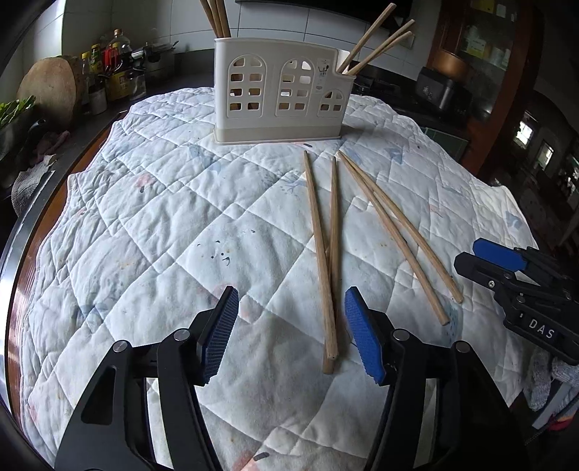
### Estimate the distance from the camera to the quilted bench at pixel (163, 225). (in centimetres)
Around 17.2 cm

### Is the point at (239, 409) nearer the camera than the point at (351, 191), or is it the reverse?
The point at (239, 409)

### What's the camera's distance to the point at (187, 133) in centimetres?
Around 28.8 cm

### I need the actual distance from the holder at pixel (279, 91) to the quilted bench at pixel (163, 225), not the on-screen one. (in centimetres)
Around 20.2 cm

### Compare the depth of the point at (401, 401) and the holder at pixel (279, 91). Which is farther?
The holder at pixel (279, 91)

